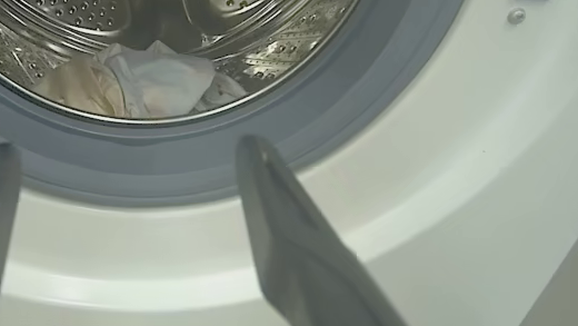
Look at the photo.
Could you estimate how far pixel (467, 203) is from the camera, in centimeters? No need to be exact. 37 cm or so.
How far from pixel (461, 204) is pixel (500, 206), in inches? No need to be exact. Best guess: 1 in.
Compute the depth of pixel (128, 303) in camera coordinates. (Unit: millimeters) About 377 mm.
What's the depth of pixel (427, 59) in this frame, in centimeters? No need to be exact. That's 32 cm.
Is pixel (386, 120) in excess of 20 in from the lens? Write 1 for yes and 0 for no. 0
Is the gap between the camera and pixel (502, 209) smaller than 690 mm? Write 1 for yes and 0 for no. 1
